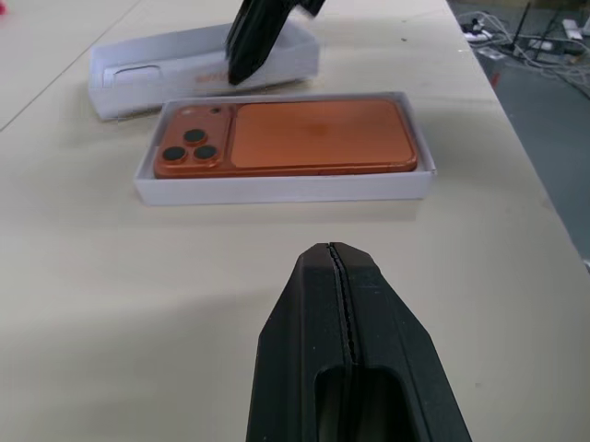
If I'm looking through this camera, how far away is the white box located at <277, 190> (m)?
0.222
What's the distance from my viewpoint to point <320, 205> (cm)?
22.4
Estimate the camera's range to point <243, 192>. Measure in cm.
22.4
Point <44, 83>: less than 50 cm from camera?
Yep
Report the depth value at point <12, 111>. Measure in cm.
30.9
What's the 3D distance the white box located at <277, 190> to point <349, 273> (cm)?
15.3
